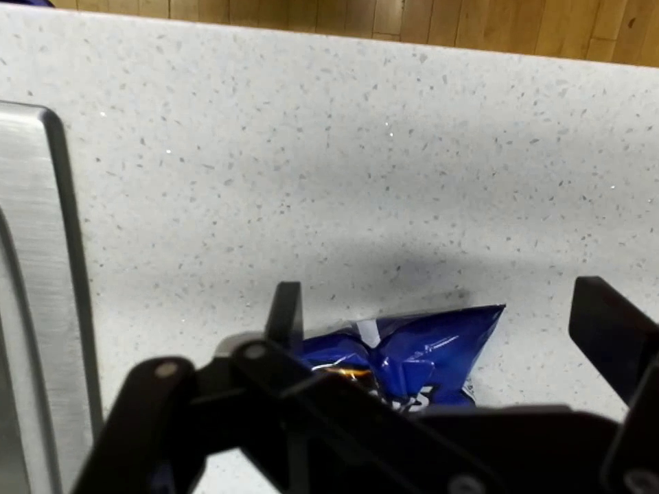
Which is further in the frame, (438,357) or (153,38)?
(438,357)

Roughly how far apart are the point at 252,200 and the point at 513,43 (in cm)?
99.8

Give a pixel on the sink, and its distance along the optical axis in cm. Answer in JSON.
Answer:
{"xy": [33, 191], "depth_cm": 24.6}

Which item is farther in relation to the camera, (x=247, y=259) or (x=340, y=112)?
(x=247, y=259)

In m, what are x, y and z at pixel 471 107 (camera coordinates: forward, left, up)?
(0.245, -0.070, 0.069)

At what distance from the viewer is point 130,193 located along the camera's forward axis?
0.25m

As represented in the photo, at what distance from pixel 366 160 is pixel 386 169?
0.01m

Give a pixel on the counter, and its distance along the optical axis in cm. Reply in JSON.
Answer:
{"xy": [379, 150], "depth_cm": 25.1}

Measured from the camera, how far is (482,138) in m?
0.25

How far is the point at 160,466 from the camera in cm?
8.5

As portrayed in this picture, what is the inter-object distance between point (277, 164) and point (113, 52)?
88 mm

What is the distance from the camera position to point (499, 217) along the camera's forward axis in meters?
0.27

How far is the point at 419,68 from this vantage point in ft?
0.78

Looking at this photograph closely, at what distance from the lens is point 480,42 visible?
1.05m

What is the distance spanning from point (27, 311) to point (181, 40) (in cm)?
16.8

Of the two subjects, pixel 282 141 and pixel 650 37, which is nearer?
pixel 282 141

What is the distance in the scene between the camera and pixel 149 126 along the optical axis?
24.1 cm

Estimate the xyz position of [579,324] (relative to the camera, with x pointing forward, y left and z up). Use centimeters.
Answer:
(15.4, -7.8, -2.4)

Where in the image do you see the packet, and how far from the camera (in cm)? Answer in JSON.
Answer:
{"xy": [441, 357], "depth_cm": 25.3}

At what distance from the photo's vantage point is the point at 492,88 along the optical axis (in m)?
0.24
